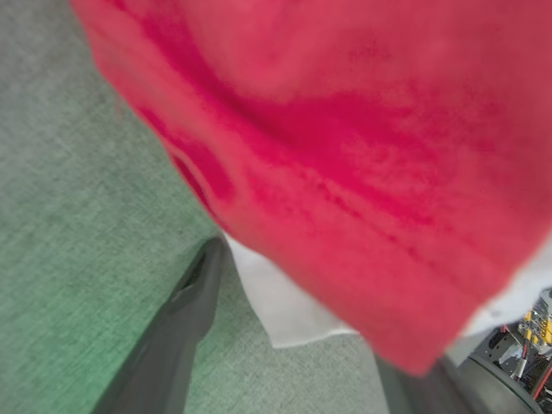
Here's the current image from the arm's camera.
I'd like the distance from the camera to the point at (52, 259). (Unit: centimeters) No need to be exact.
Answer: 7 centimeters
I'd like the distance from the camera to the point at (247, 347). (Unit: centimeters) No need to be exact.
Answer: 10 centimeters
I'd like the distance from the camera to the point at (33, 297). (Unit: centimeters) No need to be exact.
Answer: 7 centimeters
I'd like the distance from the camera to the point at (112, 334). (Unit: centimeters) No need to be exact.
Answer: 8 centimeters
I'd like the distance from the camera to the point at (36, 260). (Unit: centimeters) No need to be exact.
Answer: 7 centimeters
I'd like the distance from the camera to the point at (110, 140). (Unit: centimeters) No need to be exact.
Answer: 7 centimeters
